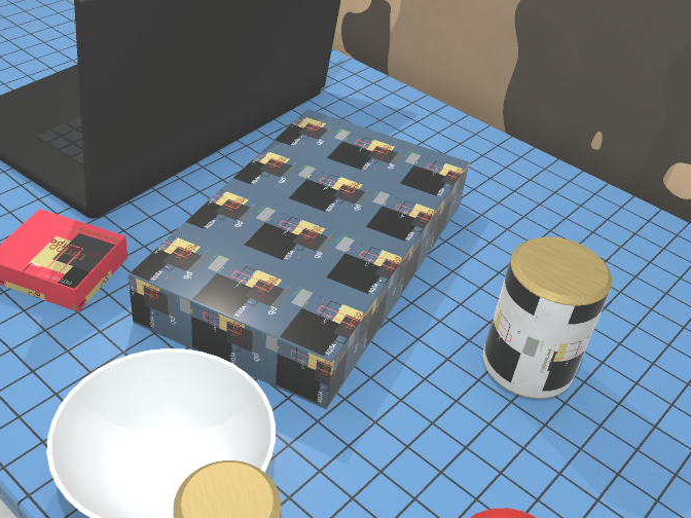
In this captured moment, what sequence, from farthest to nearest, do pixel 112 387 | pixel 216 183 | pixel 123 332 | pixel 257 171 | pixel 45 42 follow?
1. pixel 45 42
2. pixel 216 183
3. pixel 257 171
4. pixel 123 332
5. pixel 112 387

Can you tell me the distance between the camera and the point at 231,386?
22.90 inches

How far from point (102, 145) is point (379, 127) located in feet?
1.115

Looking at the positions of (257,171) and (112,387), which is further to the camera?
(257,171)

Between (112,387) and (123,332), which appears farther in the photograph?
(123,332)

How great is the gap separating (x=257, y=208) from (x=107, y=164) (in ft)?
0.479

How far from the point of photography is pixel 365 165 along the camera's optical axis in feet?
2.535

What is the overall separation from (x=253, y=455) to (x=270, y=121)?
471 mm

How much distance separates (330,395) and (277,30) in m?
0.405

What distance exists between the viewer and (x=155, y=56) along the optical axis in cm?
70.3

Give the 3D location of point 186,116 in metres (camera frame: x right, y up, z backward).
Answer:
(-0.154, 0.138, -0.786)

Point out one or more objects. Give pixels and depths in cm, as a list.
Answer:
- can [545, 316]: 58.5 cm
- box [57, 259]: 67.6 cm
- bowl [154, 431]: 58.1 cm

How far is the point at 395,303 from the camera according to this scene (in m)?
0.710

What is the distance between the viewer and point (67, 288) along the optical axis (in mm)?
653

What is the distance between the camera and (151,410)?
58.7cm

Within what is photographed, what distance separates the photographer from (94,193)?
2.418ft

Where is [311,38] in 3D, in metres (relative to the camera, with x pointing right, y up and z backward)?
(-0.038, 0.242, -0.891)

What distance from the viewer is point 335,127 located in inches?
32.26
